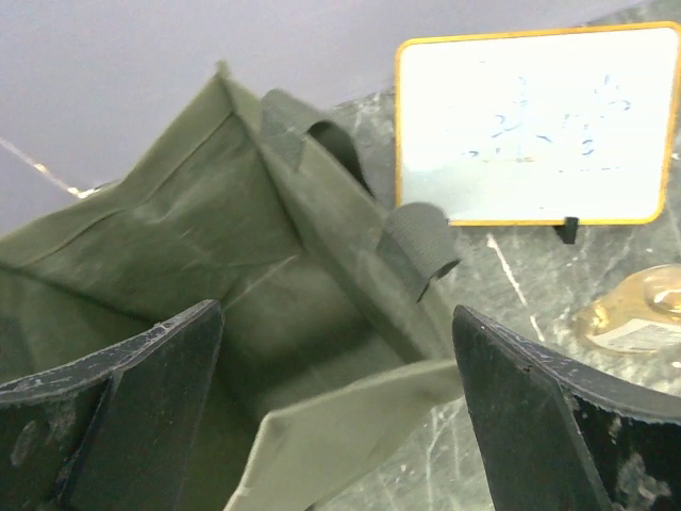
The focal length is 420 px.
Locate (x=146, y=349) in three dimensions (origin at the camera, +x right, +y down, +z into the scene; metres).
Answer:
(-0.045, 0.021, 0.097)

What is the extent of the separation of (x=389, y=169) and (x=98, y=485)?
0.54m

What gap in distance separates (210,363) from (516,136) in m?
0.45

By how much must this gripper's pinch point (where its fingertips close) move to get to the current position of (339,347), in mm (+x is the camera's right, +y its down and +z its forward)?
(0, 85, 338)

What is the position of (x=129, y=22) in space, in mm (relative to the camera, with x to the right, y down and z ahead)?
(-224, -251, 439)

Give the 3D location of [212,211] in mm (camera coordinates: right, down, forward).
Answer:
(-105, -39, 345)

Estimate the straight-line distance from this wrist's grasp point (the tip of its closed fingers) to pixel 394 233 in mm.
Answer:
80

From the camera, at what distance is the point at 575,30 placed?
1.454 feet

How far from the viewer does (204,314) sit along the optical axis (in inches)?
5.22

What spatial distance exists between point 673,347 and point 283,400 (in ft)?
1.41

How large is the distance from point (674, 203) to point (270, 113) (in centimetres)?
51.2

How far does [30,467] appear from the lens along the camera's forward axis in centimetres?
6.0

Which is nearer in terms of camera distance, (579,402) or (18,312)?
(579,402)

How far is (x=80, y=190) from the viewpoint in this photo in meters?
0.64

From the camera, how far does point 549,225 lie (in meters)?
0.49

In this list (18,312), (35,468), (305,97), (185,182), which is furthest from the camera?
(305,97)

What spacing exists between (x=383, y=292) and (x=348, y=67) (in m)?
0.43

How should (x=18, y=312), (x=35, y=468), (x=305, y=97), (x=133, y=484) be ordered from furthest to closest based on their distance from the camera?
(x=305, y=97)
(x=18, y=312)
(x=133, y=484)
(x=35, y=468)

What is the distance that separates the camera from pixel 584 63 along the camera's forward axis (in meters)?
0.45

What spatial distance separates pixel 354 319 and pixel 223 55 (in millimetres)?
358

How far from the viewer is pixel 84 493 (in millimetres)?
73

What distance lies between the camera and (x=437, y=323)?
21.7 centimetres

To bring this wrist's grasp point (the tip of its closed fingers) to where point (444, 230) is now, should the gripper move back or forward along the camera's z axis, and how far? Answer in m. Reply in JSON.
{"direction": "forward", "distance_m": 0.065}

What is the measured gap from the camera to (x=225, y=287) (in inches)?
19.42

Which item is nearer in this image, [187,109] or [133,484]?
[133,484]

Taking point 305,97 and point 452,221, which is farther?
point 305,97

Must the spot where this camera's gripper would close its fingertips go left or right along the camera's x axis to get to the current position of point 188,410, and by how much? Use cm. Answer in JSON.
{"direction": "left", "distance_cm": 4.4}
